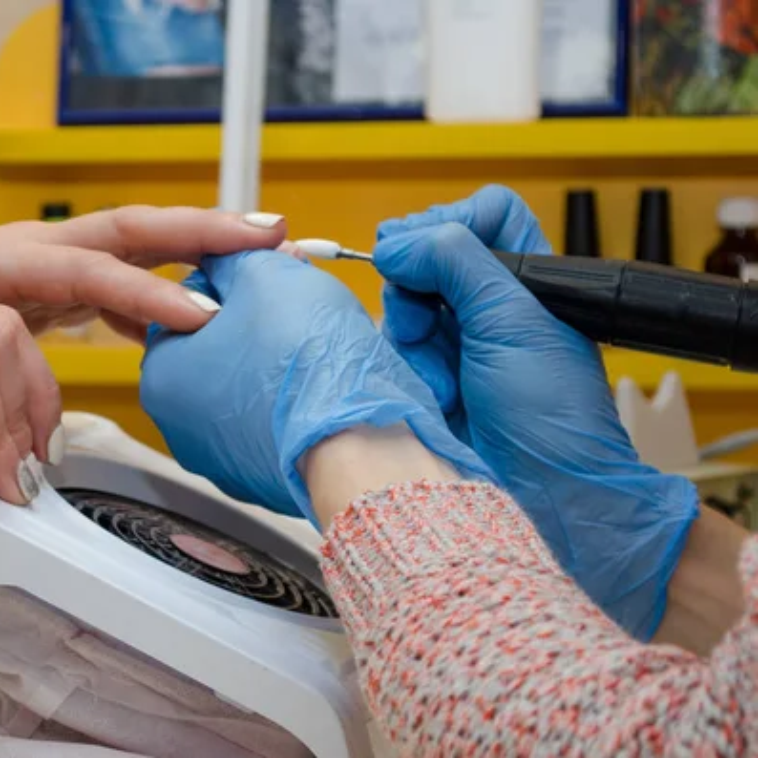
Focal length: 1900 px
the white drill bit, width
Give it in millimeters. A rough figure will do.
Answer: 6 mm
Please give distance of the white drill bit at [329, 251] from the blue latex glove at [531, 401]. Give it in millimeters. A rough figure will do.
Answer: 90 mm
